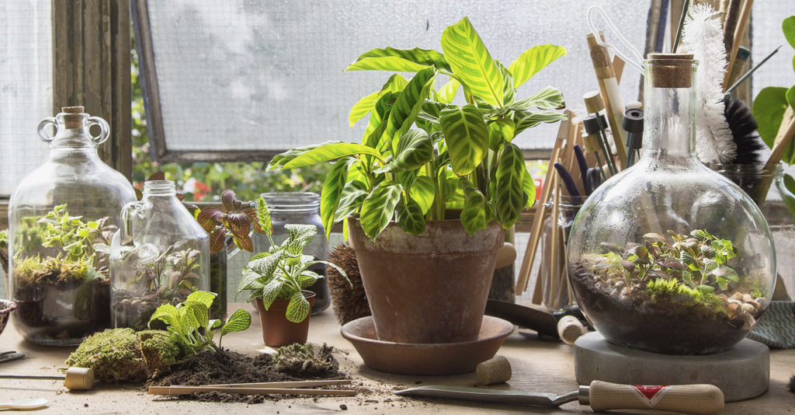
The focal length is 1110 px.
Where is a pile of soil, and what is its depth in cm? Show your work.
Position in the image: (251, 371)
Endpoints: (147, 383), (338, 364)
Apparent span = √((338 − 147)² + (383 − 364)²) = 192 px
True span ≈ 23.3 cm
Distance = focal length × true span ÷ apparent span = 1110 × 23.3 ÷ 192 = 134.7 cm
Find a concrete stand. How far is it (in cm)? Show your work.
Position in the image: (675, 369)
Endpoints: (574, 359), (769, 374)
Apparent span = √((769 − 574)² + (374 − 359)²) = 196 px
True span ≈ 22.3 cm
Distance = focal length × true span ÷ apparent span = 1110 × 22.3 ÷ 196 = 126.3 cm
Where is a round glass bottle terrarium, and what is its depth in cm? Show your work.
Position in the image: (670, 238)
Endpoints: (661, 54), (677, 353)
Apparent span = √((677 − 661)² + (353 − 54)²) = 299 px
True span ≈ 35.1 cm
Distance = focal length × true span ÷ apparent span = 1110 × 35.1 ÷ 299 = 130.3 cm
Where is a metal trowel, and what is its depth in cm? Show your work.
Position in the image: (592, 397)
Endpoints: (394, 392), (721, 400)
Apparent span = √((721 − 394)² + (400 − 392)²) = 327 px
True span ≈ 35.0 cm
Distance = focal length × true span ÷ apparent span = 1110 × 35.0 ÷ 327 = 118.8 cm
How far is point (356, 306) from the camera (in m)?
1.60
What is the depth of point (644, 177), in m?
1.33
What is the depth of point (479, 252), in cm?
136.1
